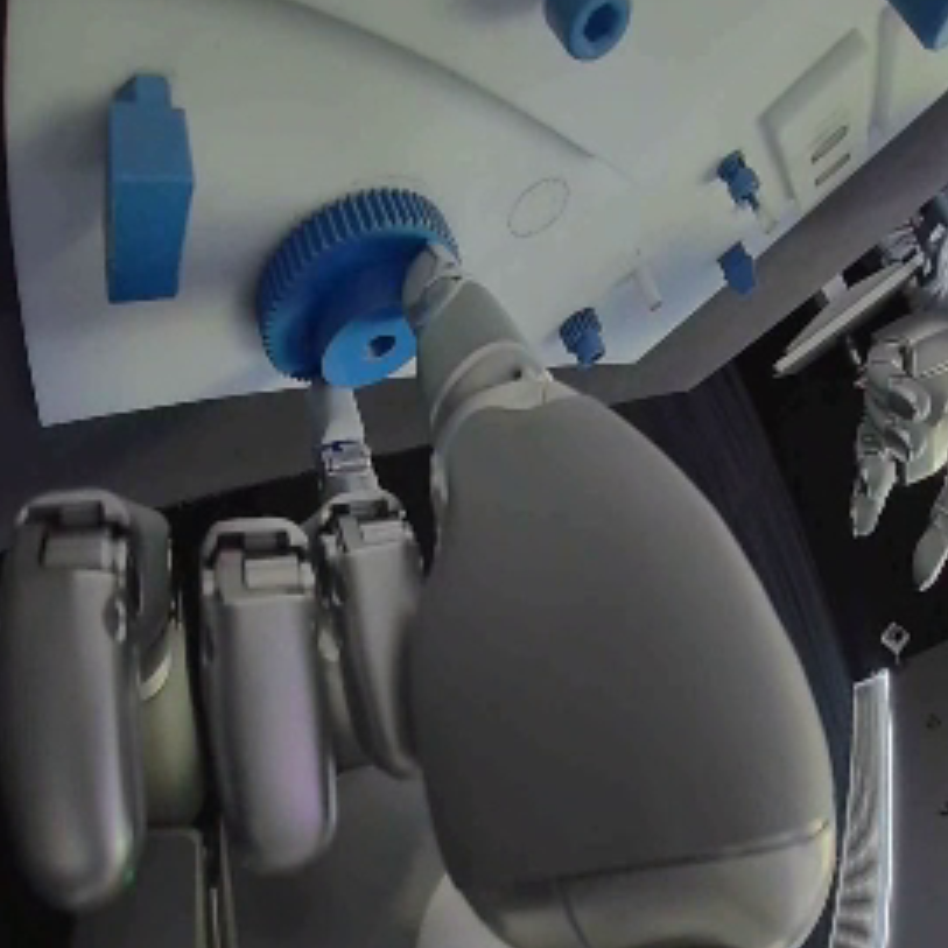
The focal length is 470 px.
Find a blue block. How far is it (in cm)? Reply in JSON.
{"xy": [148, 183], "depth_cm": 5.5}
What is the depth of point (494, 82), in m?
0.086
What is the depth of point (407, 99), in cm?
9.3
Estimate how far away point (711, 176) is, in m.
0.176
